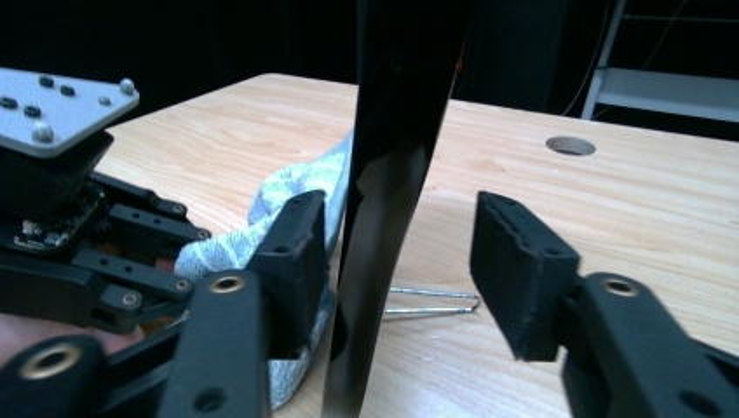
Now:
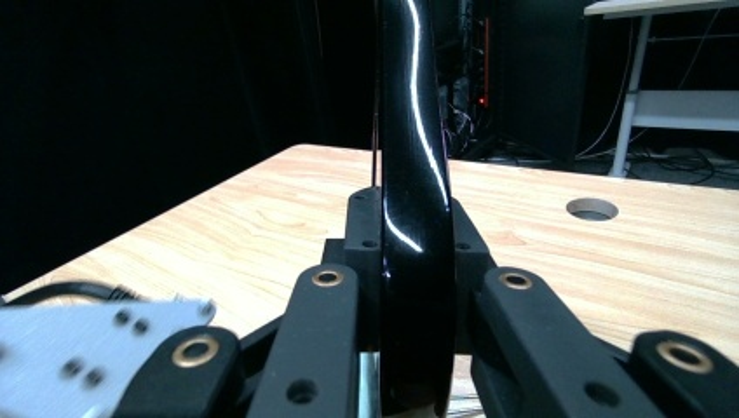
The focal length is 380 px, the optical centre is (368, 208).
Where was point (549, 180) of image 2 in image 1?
[530, 119]
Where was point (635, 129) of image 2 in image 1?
[599, 106]
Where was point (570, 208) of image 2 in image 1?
[549, 144]
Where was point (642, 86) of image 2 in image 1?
[610, 63]
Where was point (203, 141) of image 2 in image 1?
[159, 71]
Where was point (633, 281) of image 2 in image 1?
[610, 206]
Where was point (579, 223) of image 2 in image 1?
[558, 157]
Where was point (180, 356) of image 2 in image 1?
on the gripper
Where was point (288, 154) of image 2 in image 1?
[256, 81]
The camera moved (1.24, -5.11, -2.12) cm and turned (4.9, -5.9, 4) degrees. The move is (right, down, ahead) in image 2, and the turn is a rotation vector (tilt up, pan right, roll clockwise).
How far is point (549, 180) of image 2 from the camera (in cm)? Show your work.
Match in image 1: (530, 119)
Lens distortion: small
Without the rotation = (530, 119) rotated by (-4.9, 5.9, -4) degrees = (569, 136)
Parallax in y = 136 - 180 = -44 px
Pixels from centre = 136 - 208 = -72 px
Depth = (focal length * move down - pixels from centre * move ahead) / parallax = (380 * (-5.11) - (-72) * (-2.12)) / (-44) = (-1941.8 - 152.64) / (-44) = -2094.44 / (-44) = 47.6 cm
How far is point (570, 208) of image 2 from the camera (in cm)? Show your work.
Match in image 1: (549, 144)
Lens distortion: small
Without the rotation = (549, 144) rotated by (-4.9, 5.9, -4) degrees = (593, 160)
Parallax in y = 160 - 208 = -48 px
Pixels from centre = 160 - 208 = -48 px
Depth = (focal length * move down - pixels from centre * move ahead) / parallax = (380 * (-5.11) - (-48) * (-2.12)) / (-48) = (-1941.8 - 101.76) / (-48) = -2043.56 / (-48) = 42.6 cm
